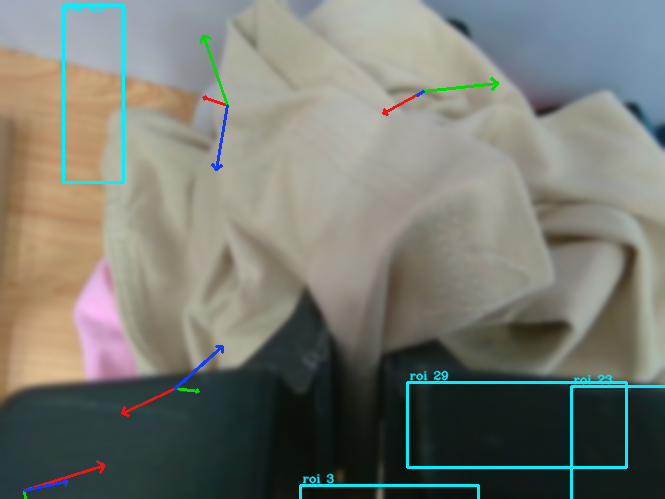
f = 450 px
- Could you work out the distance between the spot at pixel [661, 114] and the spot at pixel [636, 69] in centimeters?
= 5.7
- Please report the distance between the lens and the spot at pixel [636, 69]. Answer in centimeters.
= 23.7
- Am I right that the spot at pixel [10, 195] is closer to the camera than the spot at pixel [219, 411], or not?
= no
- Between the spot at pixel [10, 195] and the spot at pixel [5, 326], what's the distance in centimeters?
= 9.2
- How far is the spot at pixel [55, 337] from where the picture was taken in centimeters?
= 32.7
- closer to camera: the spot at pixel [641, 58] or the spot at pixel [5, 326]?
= spot at pixel [641, 58]
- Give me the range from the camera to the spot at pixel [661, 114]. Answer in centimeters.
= 27.3
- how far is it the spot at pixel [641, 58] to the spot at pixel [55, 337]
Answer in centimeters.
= 41.0
